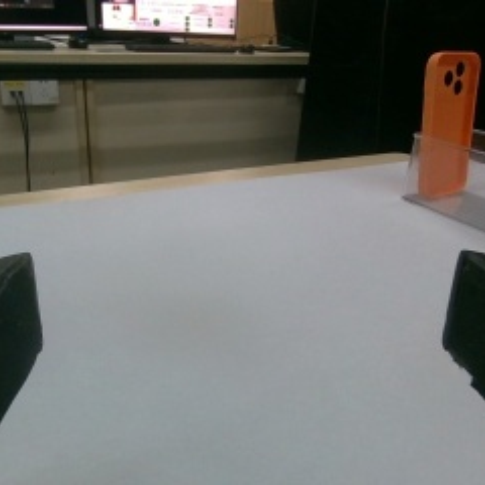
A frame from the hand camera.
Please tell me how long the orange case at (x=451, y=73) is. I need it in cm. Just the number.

14.7

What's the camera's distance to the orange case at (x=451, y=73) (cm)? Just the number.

45.9

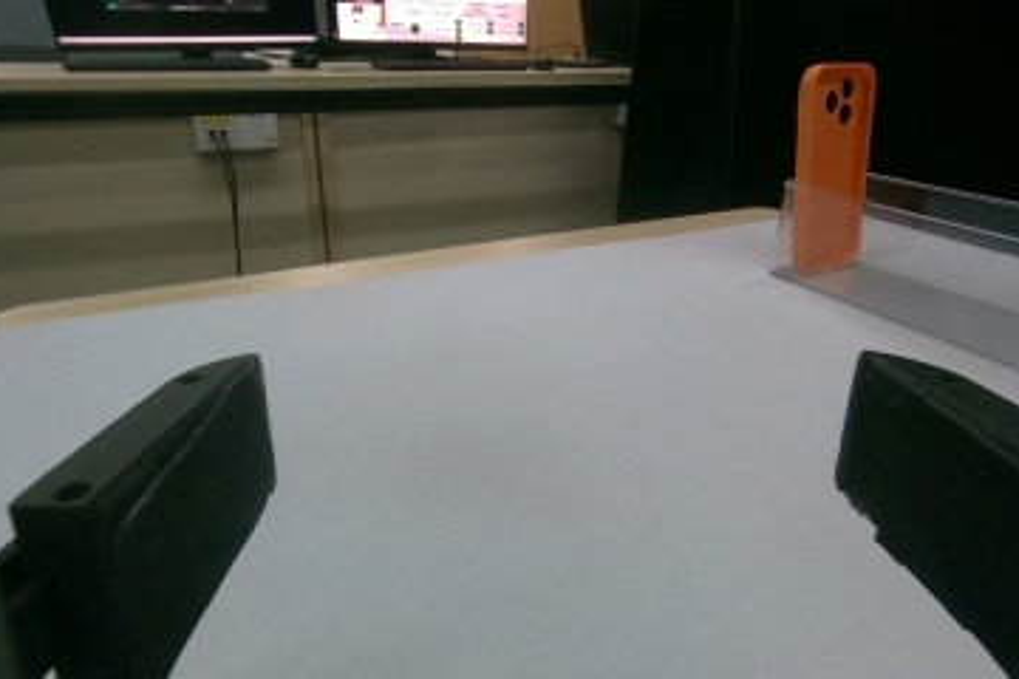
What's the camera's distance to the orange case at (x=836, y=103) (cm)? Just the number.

45.2

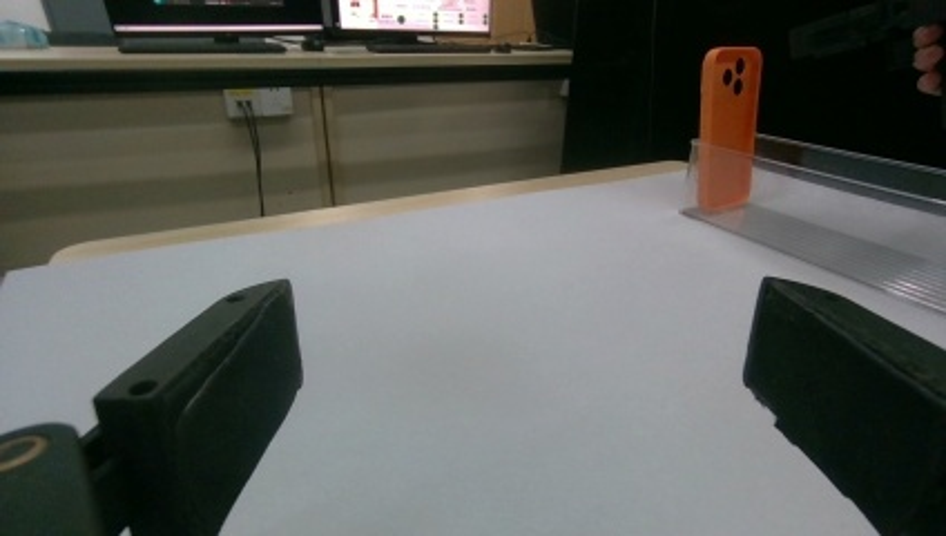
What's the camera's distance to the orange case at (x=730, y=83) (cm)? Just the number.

45.0

